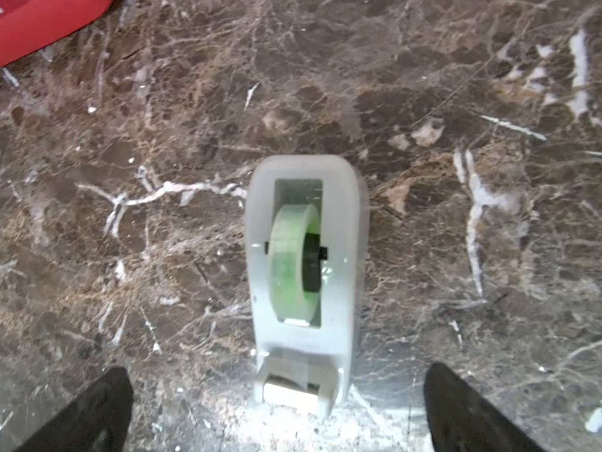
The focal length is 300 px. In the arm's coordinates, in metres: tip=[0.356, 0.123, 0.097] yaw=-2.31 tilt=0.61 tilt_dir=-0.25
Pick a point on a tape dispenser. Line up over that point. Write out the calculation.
Tape dispenser: pixel (308, 269)
Spot straight below the gripper: (314, 329)
Offset right in the picture ≈ 0.001 m
Offset up in the picture ≈ 0.028 m
Picture right, in the arm's axes = (cos(yaw), sin(yaw)) = (cos(-2.31), sin(-2.31)) = (-0.674, -0.739)
Picture up, in the arm's axes = (-sin(yaw), cos(yaw)) = (0.739, -0.674)
Move = offset right × picture right + offset up × picture up = 0.001 × (-0.674, -0.739) + 0.028 × (0.739, -0.674) = (0.020, -0.020) m
Target = tip + move = (0.356, 0.123) + (0.020, -0.020) = (0.376, 0.103) m
Distance to move = √(0.020² + (-0.020)²) = 0.028 m
Lined up before moving (within 0.02 m)? 0.028 ≥ 0.02, so no
